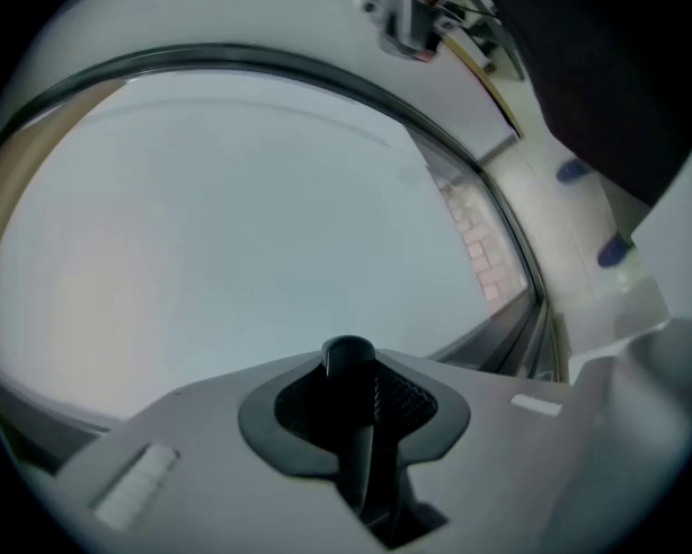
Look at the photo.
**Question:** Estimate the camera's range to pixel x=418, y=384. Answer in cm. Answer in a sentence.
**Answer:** Pixel x=418, y=384 has a depth from the camera of 6.8 centimetres.

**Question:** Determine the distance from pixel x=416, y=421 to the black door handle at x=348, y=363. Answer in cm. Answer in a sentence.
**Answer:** The actual distance between pixel x=416, y=421 and the black door handle at x=348, y=363 is close to 4.7 centimetres.

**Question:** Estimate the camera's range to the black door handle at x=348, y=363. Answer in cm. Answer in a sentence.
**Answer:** The depth of the black door handle at x=348, y=363 is 9.2 centimetres.

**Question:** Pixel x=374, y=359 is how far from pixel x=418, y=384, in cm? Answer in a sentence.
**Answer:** The direct distance between pixel x=418, y=384 and pixel x=374, y=359 works out to 3.3 centimetres.

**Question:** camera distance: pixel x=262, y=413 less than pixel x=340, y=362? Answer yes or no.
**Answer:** yes

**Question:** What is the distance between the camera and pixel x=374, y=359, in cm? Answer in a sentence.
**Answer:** Judging by eye, pixel x=374, y=359 is 9.7 centimetres from the camera.

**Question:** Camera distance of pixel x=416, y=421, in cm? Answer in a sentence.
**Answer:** The z-distance from the camera to pixel x=416, y=421 is 6.5 centimetres.

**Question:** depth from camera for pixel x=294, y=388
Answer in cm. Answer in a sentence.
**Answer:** Pixel x=294, y=388 is at a depth of 7.2 centimetres.

